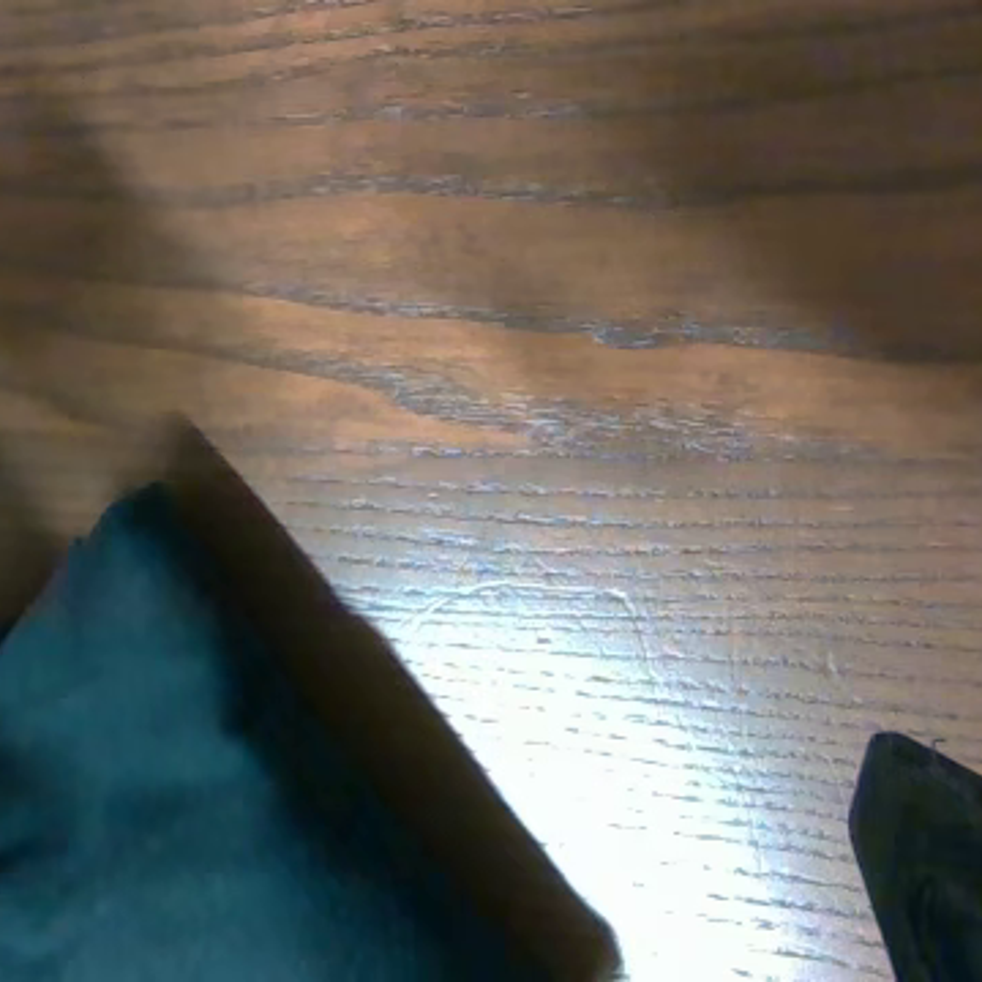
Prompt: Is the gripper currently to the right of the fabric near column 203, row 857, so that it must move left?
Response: yes

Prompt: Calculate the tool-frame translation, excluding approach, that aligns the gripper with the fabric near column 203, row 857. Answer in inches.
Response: 1.7 in to the left, then 3.0 in down

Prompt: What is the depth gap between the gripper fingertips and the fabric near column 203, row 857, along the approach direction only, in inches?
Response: ~2.6 in

